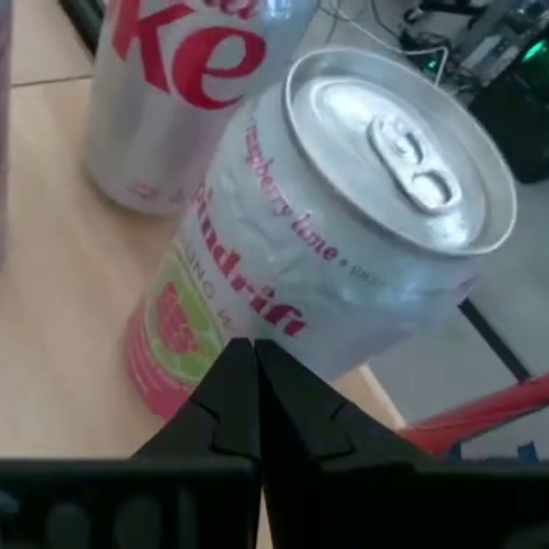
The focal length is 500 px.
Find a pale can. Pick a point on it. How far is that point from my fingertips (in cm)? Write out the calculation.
Where the fingertips would meet: at (255, 362), depth ≈ 10.9 cm
Pale can: at (324, 229), depth ≈ 9.3 cm
Ahead = object depth − fingertip depth = 9.3 − 10.9 = -1.6 cm
Right of the fingertips ≈ 1.1 cm
Down from the fingertips ≈ -2.8 cm
Total distance = √(ahead² + right² + down²) = √((-1.6)² + 1.1² + (-2.8)²) = 3.4 cm
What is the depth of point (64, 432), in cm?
16.4
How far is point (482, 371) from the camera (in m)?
1.368
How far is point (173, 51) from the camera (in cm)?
14.8
